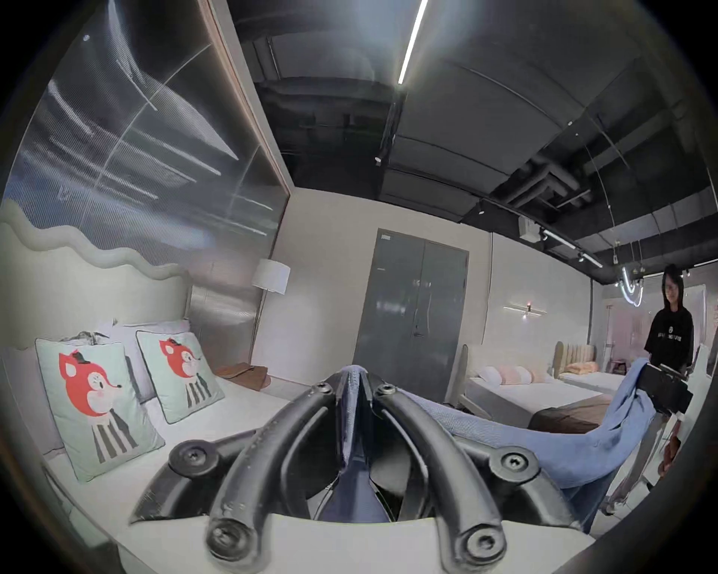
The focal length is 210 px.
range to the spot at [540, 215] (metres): 3.08
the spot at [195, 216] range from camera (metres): 1.16
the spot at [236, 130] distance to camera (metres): 1.26
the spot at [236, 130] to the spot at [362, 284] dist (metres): 2.28
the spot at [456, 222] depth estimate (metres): 3.00
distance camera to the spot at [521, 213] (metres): 2.21
